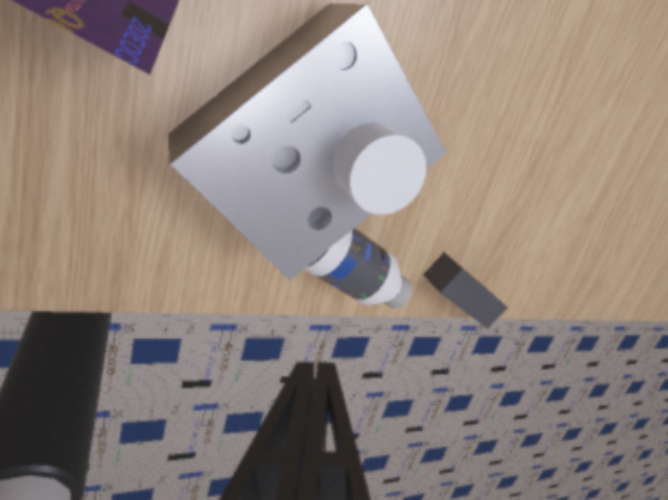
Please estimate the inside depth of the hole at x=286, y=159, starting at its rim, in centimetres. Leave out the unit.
1
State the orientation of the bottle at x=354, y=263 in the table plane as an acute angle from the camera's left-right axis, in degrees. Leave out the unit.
42
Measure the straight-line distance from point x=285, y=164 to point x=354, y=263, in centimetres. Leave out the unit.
10
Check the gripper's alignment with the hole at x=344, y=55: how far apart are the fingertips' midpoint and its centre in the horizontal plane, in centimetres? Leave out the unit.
9
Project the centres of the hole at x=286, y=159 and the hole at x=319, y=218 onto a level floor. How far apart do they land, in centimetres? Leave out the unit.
5
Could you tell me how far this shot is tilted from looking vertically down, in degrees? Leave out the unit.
36
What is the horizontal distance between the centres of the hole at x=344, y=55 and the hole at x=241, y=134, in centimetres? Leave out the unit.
7
